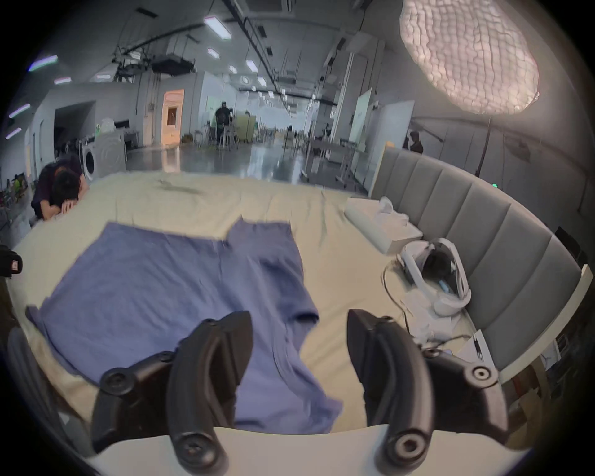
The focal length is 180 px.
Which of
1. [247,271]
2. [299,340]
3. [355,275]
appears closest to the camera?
[299,340]

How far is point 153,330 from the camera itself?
0.683 feet

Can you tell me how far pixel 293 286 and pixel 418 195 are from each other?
2.172 ft

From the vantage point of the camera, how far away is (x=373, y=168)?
3013 millimetres

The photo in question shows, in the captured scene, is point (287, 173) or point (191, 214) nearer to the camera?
point (191, 214)

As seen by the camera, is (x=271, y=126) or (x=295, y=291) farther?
(x=271, y=126)

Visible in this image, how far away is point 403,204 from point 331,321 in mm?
688

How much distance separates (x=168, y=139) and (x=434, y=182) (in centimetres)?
839.5

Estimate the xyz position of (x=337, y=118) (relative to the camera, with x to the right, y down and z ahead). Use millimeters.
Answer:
(1311, -3944, 4891)

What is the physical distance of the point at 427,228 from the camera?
0.577m

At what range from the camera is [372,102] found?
3146 mm

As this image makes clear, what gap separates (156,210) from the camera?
0.504m

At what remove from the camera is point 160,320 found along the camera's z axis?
0.747ft

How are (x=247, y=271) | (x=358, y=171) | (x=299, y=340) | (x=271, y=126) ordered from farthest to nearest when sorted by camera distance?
(x=271, y=126) > (x=358, y=171) > (x=247, y=271) > (x=299, y=340)

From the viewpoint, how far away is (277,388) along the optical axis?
0.194 metres

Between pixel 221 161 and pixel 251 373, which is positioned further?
pixel 221 161

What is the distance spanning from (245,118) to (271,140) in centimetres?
134.8

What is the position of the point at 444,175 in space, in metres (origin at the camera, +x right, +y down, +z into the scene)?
(0.554, -0.234, 0.484)

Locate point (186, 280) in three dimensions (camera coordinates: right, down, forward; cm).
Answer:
(-23.1, 8.8, 31.6)

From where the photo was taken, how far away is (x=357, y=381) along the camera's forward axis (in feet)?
0.708

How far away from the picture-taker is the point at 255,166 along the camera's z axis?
341.6cm

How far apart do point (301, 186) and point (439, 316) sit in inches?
35.75

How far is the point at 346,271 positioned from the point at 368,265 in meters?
0.086
